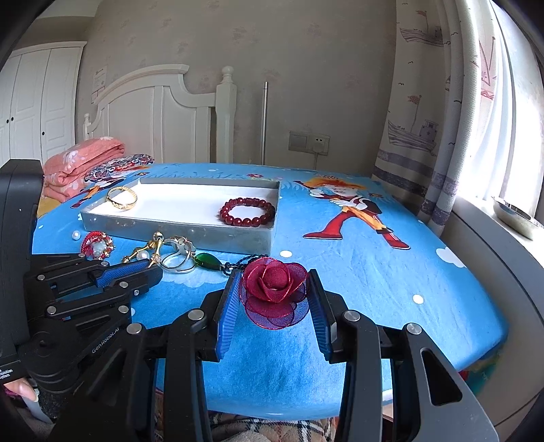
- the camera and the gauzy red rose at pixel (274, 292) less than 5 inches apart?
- yes
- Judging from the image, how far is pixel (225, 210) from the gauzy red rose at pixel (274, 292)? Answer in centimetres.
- around 19.9 centimetres
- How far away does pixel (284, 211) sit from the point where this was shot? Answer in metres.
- around 0.321 metres
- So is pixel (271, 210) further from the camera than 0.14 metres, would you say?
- yes
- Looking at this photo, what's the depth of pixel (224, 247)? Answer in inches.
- around 8.4 inches
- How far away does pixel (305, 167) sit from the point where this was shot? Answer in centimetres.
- around 89.7 centimetres
